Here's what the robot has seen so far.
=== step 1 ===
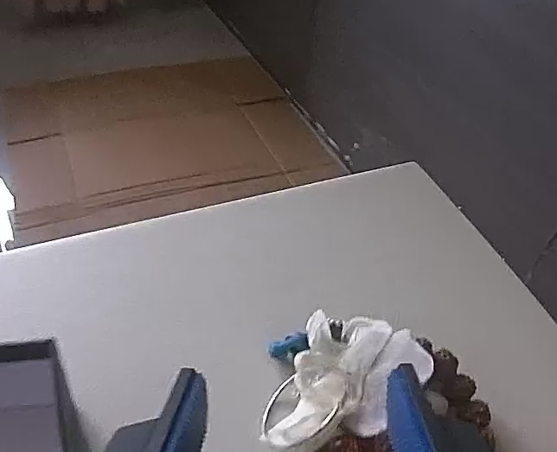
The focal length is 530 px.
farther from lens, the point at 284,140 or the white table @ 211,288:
the point at 284,140
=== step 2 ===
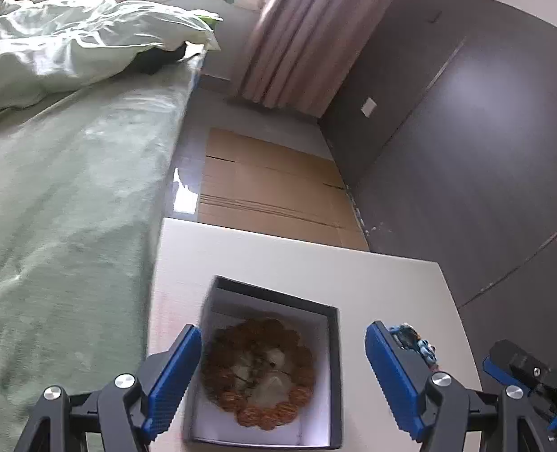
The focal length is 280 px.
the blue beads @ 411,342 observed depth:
11.8 inches
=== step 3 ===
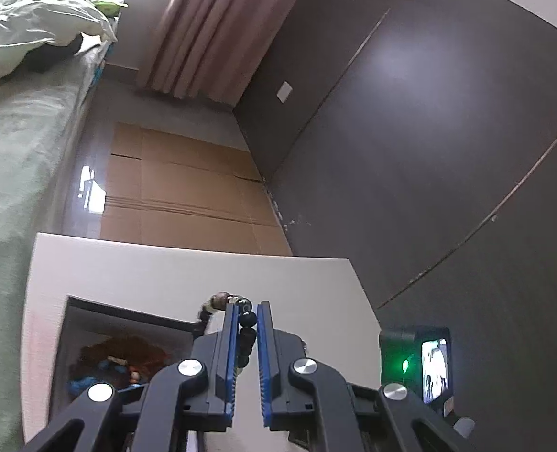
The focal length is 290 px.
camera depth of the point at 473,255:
23.6 inches
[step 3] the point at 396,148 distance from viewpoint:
32.2 inches
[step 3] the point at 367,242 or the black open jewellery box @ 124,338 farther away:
the point at 367,242
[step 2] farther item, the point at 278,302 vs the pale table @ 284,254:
the pale table @ 284,254
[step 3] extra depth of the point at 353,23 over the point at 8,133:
27.3 inches
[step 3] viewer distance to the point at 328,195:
40.6 inches
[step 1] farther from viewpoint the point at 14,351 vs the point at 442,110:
the point at 442,110
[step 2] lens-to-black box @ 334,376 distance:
7.2 inches
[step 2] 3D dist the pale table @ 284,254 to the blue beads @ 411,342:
7.8 inches
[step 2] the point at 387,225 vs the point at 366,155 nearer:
the point at 387,225
